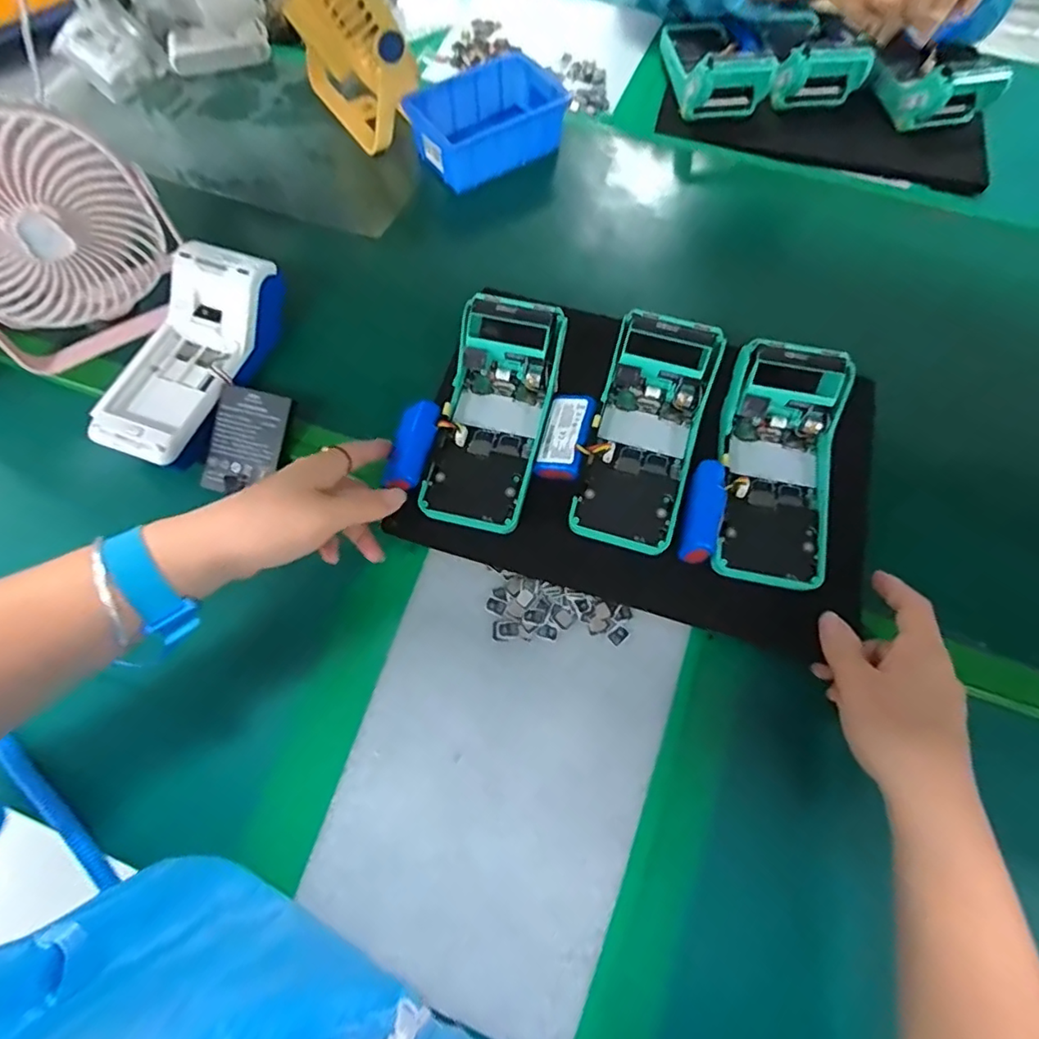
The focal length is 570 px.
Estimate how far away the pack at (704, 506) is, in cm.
39.5
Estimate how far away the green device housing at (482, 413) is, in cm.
41.7
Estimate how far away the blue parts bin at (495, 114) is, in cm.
59.0
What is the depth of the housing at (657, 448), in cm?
40.9
